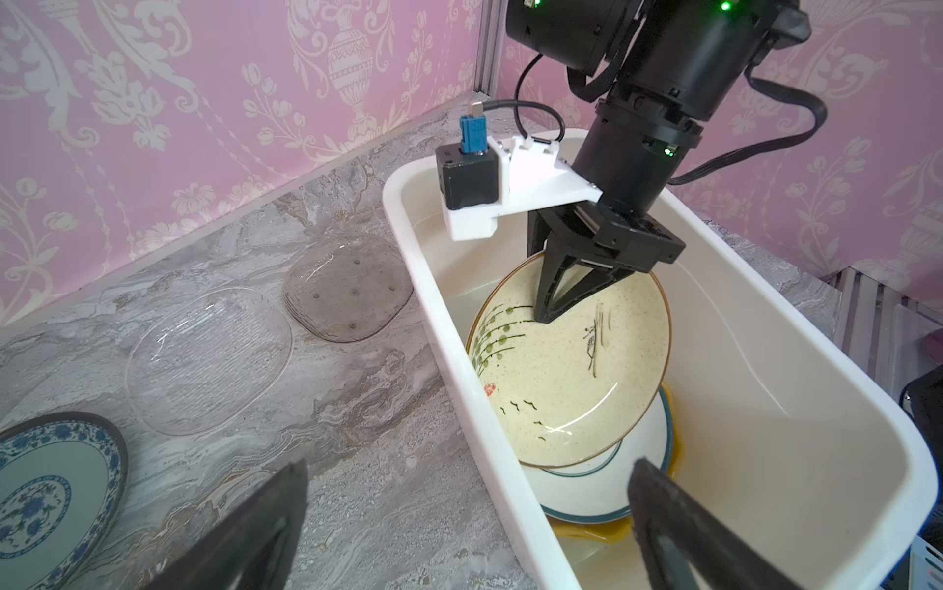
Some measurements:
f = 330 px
For someone looking through this camera's viewfinder, is the white plastic bin seen at (807, 465) on their left or right?
Right
If you were aiming the camera, would you swing it right or left to put the white plastic bin seen at (807, 465) dead centre?
Right
